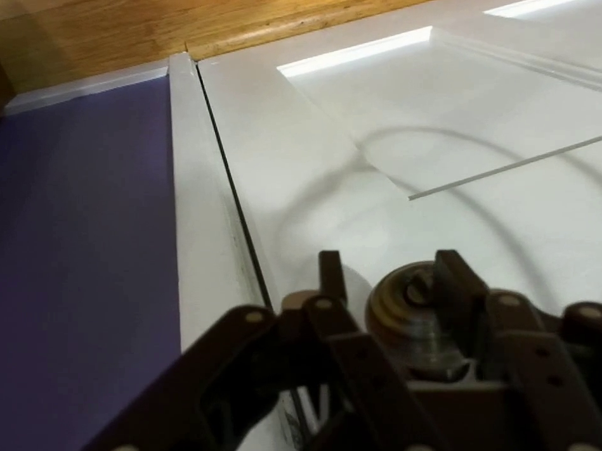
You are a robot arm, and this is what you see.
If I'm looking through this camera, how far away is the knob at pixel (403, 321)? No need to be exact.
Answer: roughly 17 centimeters
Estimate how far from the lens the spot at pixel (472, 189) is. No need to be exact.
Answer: roughly 35 centimeters
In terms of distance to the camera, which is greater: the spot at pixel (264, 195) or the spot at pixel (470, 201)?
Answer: the spot at pixel (264, 195)
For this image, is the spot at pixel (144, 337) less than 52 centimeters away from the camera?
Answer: yes
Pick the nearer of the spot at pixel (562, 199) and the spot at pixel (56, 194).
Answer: the spot at pixel (562, 199)
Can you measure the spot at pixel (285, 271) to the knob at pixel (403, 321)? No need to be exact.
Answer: roughly 14 centimeters
